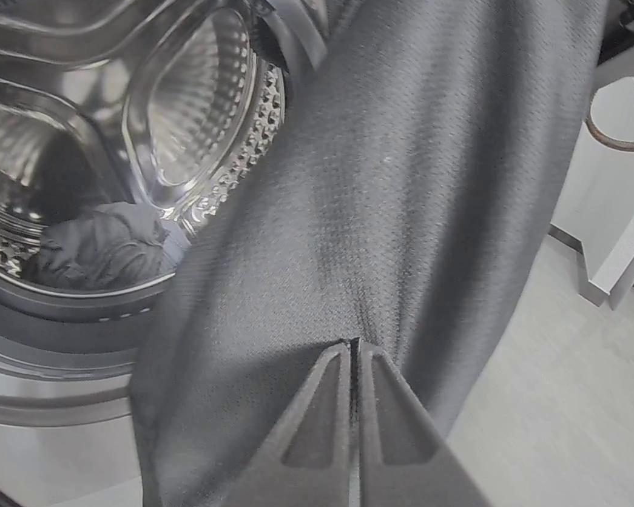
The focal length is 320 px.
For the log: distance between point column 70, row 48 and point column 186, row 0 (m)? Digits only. 0.165
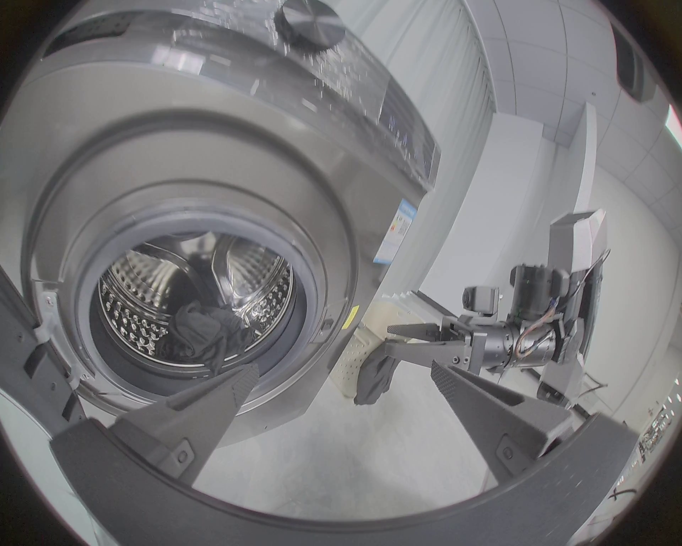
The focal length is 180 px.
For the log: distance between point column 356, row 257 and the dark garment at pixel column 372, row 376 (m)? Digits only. 0.470
